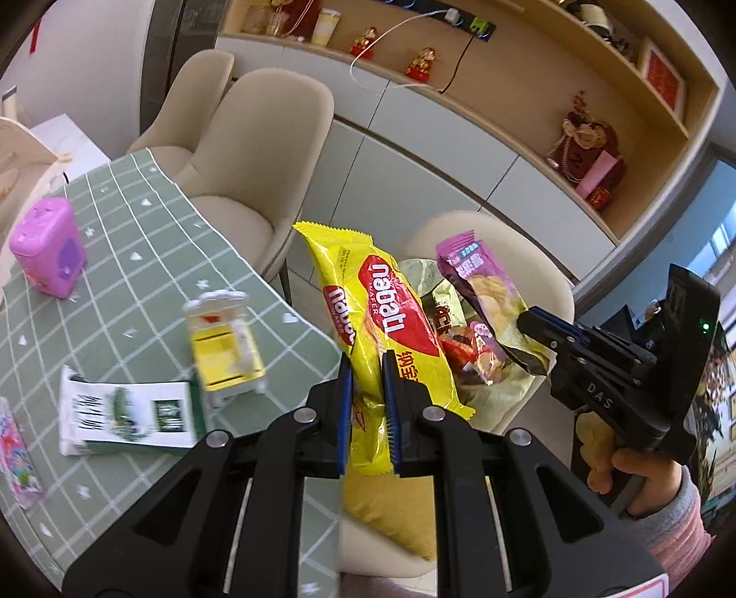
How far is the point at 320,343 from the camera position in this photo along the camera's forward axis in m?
0.292

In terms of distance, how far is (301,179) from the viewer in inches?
27.81

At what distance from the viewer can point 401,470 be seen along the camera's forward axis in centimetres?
6.3

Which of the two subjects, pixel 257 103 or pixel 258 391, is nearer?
pixel 258 391

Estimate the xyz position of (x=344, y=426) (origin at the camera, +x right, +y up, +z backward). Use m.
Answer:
(-0.005, -0.038, -0.075)

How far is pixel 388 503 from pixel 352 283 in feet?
1.552

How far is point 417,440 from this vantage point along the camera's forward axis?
6.9 centimetres

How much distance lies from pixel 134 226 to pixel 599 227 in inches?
41.63

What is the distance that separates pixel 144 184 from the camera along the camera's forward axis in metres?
0.329

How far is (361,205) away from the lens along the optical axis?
949 mm

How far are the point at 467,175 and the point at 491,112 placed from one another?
0.346 meters

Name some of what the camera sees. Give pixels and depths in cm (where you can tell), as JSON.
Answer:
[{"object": "green-white wrapper", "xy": [124, 414]}, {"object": "colourful wrapper", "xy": [14, 460]}, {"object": "pink box", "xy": [48, 252]}, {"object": "yellow Nabati wafer packet", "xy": [387, 321], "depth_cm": 13.1}, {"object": "green checked tablecloth", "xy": [138, 275], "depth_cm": 25.1}, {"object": "yellow-white packet", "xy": [226, 350], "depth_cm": 22.4}]

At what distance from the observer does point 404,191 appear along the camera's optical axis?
84.9 cm

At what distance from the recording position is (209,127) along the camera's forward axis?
2.283 feet

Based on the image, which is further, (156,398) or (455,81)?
(455,81)

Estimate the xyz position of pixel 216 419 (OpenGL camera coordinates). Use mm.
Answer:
(-131, -112, -209)

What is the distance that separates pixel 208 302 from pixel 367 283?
0.466 feet

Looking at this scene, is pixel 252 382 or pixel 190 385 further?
pixel 252 382
